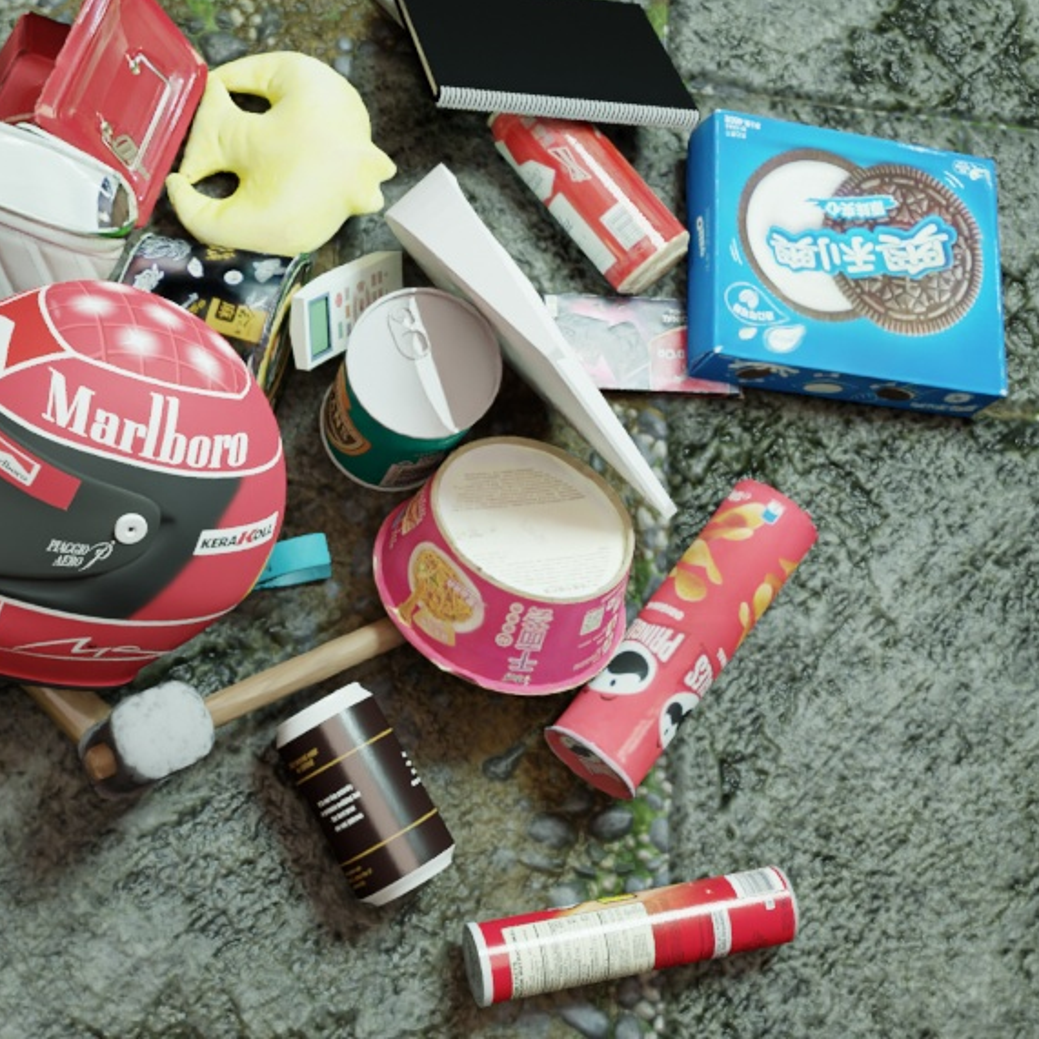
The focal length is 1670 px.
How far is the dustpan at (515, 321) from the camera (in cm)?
110.5
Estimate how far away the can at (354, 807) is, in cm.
107.5
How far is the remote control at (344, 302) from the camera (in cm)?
114.8
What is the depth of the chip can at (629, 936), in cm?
108.8
